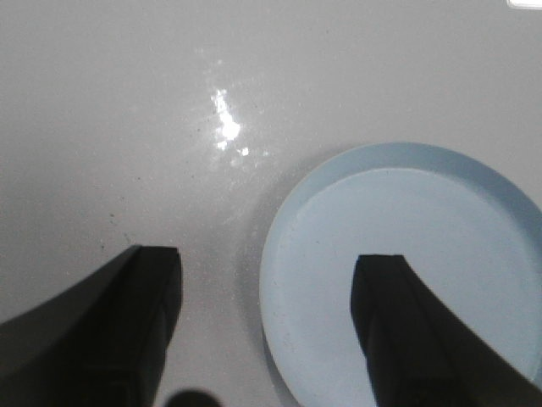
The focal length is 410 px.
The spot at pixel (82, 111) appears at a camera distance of 0.295 metres.
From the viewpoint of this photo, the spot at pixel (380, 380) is 0.087 metres away.
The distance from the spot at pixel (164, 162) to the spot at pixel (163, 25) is 0.118 metres.
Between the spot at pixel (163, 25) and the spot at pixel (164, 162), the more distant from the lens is the spot at pixel (163, 25).
